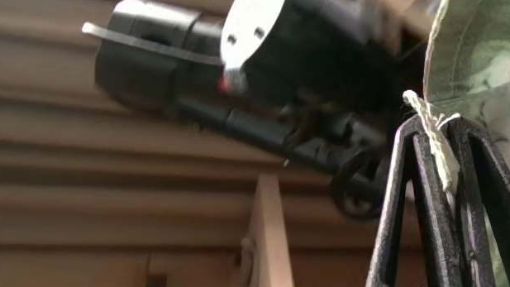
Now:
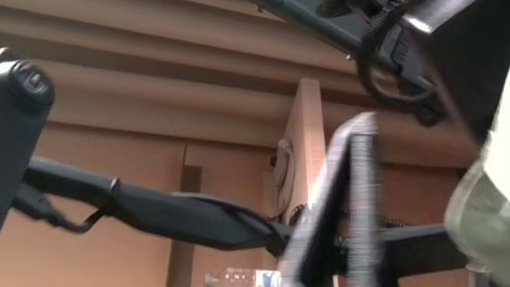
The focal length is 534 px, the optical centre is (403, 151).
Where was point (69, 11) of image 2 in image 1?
[28, 135]
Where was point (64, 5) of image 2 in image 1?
[23, 129]
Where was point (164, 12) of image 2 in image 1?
[122, 127]
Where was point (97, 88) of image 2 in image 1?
[58, 206]
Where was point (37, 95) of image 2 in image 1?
out of view
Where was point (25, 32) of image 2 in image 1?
out of view
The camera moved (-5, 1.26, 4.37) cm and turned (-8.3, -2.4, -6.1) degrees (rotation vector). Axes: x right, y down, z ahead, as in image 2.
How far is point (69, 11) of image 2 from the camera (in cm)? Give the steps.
Same point in image 1: (28, 135)
Lens distortion: small
Without the rotation = (28, 135) rotated by (8.3, 2.4, 6.1) degrees = (61, 20)
Parallax in y = 20 - 11 = 9 px, too small to triangulate
Depth: about 131.4 cm
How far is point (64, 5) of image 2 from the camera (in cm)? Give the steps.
Same point in image 1: (23, 129)
Lens distortion: small
Without the rotation = (23, 129) rotated by (8.3, 2.4, 6.1) degrees = (56, 13)
Parallax in x = 56 - 64 = -8 px, too small to triangulate
Depth: about 130.5 cm
